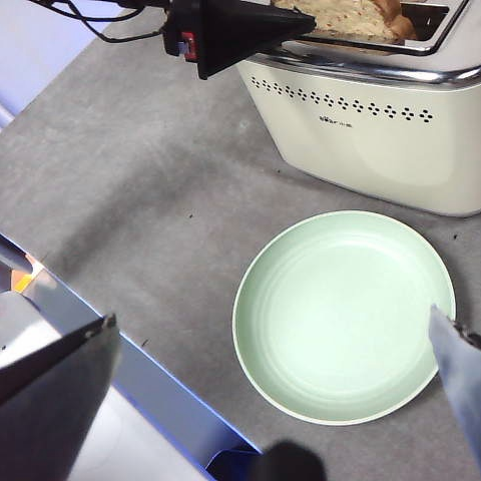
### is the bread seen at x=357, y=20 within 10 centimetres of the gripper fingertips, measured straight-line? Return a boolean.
False

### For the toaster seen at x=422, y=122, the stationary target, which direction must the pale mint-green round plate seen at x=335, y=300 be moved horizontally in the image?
Right

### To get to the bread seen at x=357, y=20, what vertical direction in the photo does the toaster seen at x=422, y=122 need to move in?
Up

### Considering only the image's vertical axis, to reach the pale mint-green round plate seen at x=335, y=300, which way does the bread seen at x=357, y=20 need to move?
Down

